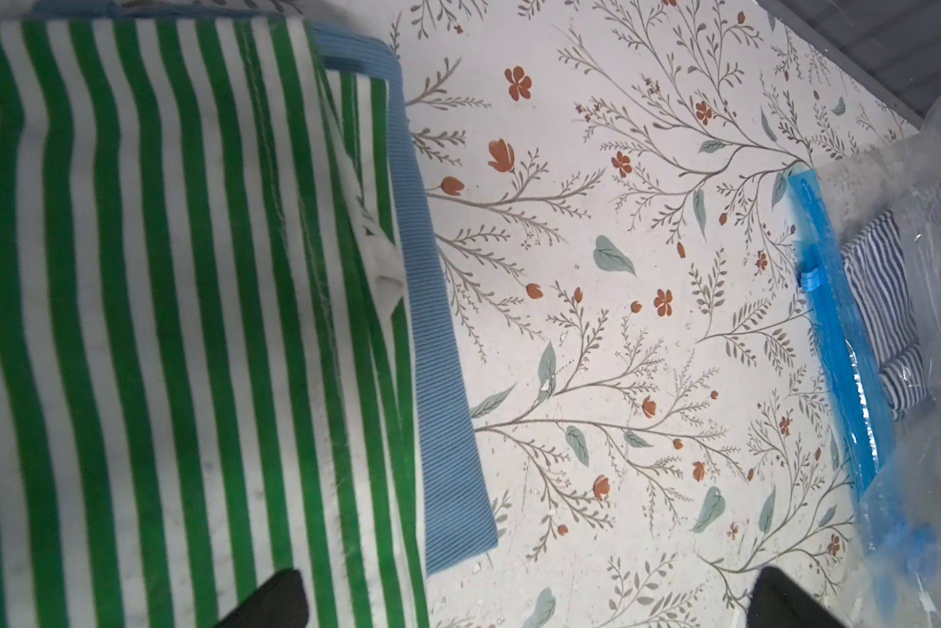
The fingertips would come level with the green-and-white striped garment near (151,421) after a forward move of 3.1cm.
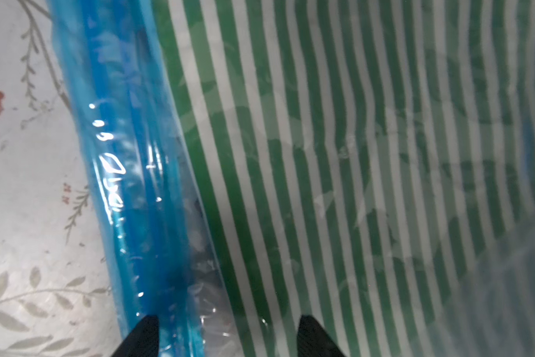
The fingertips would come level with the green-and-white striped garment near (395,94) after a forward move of 4.7cm.
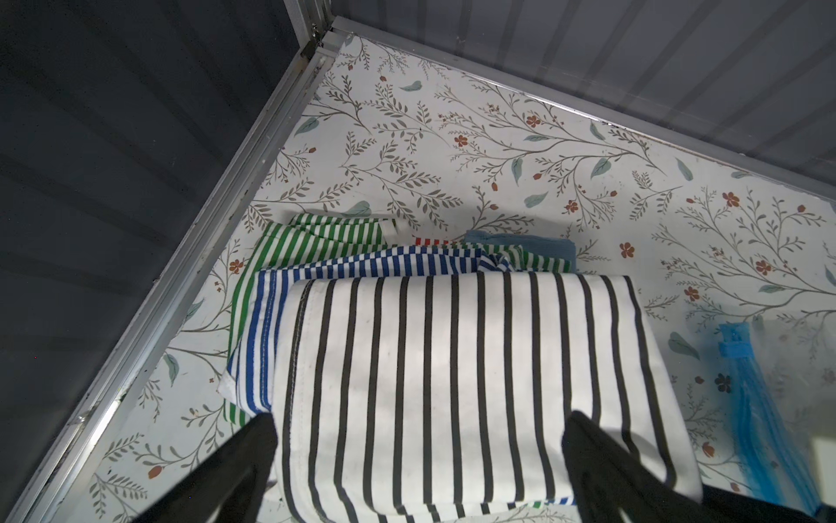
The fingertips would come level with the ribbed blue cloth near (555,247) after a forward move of 17.9cm.
